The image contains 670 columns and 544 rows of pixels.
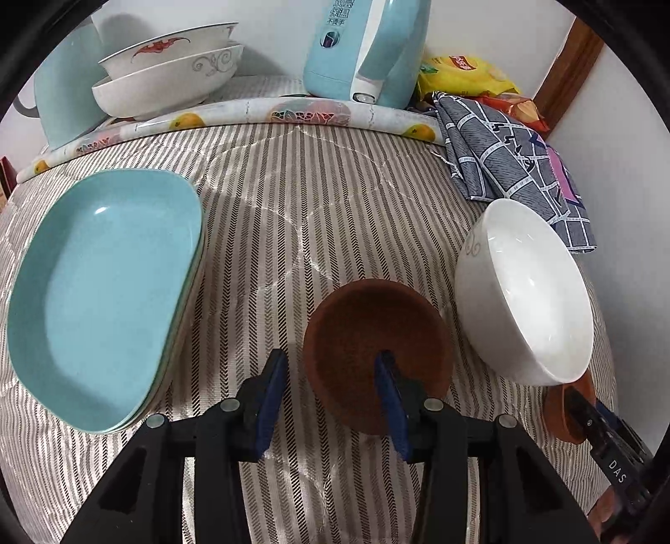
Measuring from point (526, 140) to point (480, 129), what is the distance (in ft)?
0.355

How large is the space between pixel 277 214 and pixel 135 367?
12.8cm

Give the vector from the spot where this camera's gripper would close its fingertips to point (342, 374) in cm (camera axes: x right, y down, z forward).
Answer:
(0.5, 0.3, -1.7)

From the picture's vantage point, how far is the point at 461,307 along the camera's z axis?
132 mm

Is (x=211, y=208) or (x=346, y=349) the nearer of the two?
(x=346, y=349)

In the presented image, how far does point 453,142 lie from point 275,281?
22.4cm

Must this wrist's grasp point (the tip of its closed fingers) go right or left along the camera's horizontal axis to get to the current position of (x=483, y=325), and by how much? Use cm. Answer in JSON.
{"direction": "right", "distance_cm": 7.6}

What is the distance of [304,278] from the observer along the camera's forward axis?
0.148 metres

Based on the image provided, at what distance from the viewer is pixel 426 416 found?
0.233 feet

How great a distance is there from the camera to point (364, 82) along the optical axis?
8.03 inches

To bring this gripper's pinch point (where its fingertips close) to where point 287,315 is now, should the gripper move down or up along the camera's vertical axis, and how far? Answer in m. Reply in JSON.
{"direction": "up", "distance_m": 0.022}

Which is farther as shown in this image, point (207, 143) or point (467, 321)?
point (207, 143)

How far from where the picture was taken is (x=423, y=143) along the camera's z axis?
0.247m

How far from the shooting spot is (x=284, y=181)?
179 millimetres

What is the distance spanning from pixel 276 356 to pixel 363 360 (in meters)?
0.042

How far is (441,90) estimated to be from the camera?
0.817ft

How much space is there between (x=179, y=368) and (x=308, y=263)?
9.6 centimetres

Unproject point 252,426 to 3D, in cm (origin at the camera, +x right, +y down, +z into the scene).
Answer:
(-2.4, 4.2, 7.0)

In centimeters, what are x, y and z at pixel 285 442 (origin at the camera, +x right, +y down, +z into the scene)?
(-2.2, 7.3, 10.8)

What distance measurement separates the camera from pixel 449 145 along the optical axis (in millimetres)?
220

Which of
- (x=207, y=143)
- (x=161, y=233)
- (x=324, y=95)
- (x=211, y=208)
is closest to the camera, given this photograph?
(x=161, y=233)

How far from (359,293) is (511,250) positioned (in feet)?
0.415

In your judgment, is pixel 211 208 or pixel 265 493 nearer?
pixel 265 493

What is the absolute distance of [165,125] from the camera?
0.177 metres

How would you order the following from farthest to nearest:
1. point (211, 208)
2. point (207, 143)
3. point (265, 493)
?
1. point (207, 143)
2. point (211, 208)
3. point (265, 493)

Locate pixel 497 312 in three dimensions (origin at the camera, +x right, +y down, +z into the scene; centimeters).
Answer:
(7.5, 0.9, 9.8)

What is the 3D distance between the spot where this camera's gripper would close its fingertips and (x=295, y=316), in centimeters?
2.9
